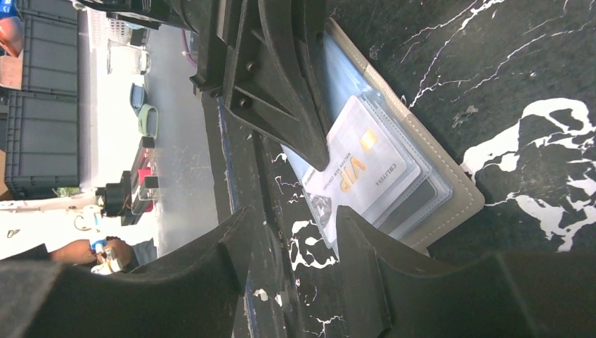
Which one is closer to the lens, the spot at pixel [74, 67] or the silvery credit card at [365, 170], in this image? silvery credit card at [365, 170]
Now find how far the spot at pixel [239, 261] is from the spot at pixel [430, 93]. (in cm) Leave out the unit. 12.5
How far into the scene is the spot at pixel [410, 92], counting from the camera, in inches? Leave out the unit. 6.6
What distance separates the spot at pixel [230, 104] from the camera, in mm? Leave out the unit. 206
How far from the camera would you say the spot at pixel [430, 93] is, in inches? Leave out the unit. 6.2
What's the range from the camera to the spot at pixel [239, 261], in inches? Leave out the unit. 4.3
